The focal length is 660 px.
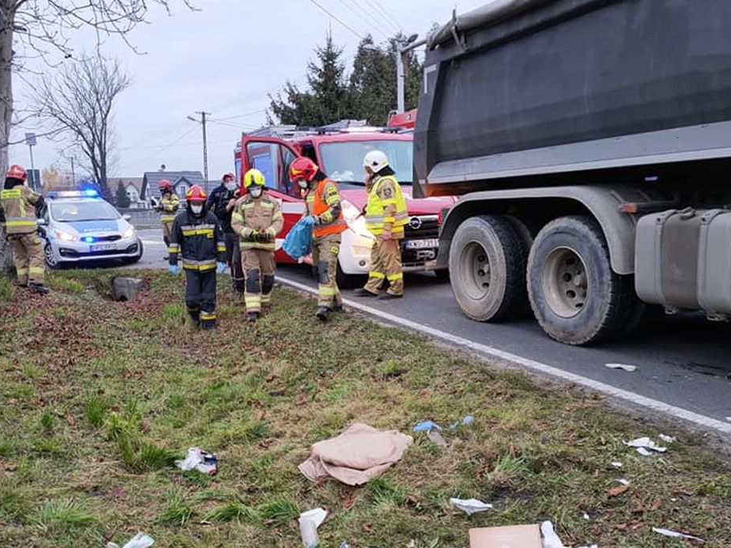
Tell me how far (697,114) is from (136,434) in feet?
13.3

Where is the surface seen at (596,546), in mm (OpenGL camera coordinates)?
(889, -1055, -2594)

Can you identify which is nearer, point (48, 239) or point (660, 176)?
point (660, 176)

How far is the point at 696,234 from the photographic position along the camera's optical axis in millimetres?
4404

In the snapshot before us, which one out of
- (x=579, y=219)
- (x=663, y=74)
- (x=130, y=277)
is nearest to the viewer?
(x=663, y=74)

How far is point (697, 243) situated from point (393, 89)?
25754mm

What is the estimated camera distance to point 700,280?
435 cm

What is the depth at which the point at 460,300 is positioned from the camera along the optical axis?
22.1 ft

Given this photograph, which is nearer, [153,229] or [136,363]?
[136,363]

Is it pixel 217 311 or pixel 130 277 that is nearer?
pixel 217 311

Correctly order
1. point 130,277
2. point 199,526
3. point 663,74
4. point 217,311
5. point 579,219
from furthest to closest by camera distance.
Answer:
1. point 130,277
2. point 217,311
3. point 579,219
4. point 663,74
5. point 199,526

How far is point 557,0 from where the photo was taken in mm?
5148

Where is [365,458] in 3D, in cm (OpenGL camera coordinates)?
(0, -95, -338)

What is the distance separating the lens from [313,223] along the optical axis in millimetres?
7197

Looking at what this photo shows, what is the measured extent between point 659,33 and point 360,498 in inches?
141

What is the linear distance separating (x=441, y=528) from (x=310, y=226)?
4.91 meters

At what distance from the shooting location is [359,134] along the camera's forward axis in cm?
959

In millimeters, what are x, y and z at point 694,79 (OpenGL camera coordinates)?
(2077, 1231, -4291)

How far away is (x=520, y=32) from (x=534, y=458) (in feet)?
12.4

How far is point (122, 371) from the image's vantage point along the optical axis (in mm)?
5519

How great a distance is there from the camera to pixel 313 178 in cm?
746

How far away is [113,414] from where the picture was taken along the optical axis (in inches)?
166

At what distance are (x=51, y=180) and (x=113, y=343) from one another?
231 ft
